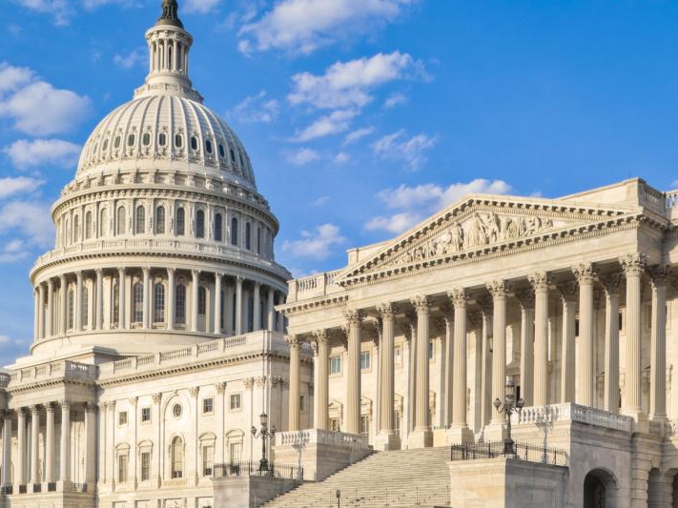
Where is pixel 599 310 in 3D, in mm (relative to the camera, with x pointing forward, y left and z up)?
(70943, -13650, -2942)

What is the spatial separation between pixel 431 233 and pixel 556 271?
9.19m

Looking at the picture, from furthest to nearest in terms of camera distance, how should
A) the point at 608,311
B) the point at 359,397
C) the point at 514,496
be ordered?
the point at 359,397, the point at 608,311, the point at 514,496

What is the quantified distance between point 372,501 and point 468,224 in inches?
710

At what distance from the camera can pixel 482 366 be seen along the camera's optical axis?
7628 cm

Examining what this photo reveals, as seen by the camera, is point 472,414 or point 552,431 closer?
point 552,431

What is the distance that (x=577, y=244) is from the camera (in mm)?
68087

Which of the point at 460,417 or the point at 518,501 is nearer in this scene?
the point at 518,501

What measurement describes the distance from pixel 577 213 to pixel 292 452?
807 inches

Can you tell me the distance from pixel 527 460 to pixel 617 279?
43.5ft

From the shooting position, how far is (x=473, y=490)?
58064mm

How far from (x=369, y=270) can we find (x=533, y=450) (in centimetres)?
2010

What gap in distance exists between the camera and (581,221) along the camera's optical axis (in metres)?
67.8

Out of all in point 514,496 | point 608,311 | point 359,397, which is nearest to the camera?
point 514,496

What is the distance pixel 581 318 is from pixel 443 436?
38.1 feet

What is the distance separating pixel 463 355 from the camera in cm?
7288

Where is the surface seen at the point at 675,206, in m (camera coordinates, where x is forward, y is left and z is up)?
(67.14, -16.71, 2.38)

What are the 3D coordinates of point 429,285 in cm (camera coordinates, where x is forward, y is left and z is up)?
(7521, -506, -175)

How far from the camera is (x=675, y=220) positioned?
217 feet

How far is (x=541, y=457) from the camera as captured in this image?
61.4m

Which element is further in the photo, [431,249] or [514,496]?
[431,249]

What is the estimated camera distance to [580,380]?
67.3m

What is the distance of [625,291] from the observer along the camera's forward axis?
68.8 metres
